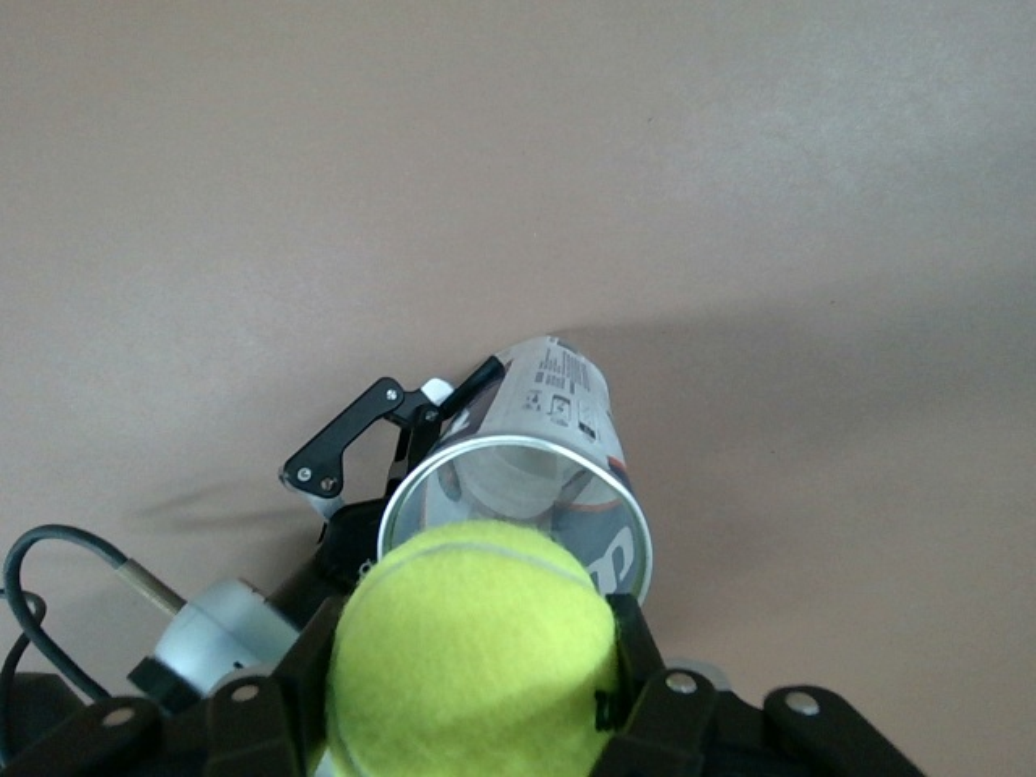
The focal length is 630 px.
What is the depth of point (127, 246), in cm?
38.0
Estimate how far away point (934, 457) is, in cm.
35.8
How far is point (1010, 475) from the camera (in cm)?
35.5
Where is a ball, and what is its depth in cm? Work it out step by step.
Location: (473, 648)
Opposite edges: (332, 649), (615, 649)
Span in the image = 615 - 332 = 283 px
Actual span ≈ 5.7 cm
Distance = focal length · actual span / span in the image = 630 · 5.7 / 283 = 12.7 cm
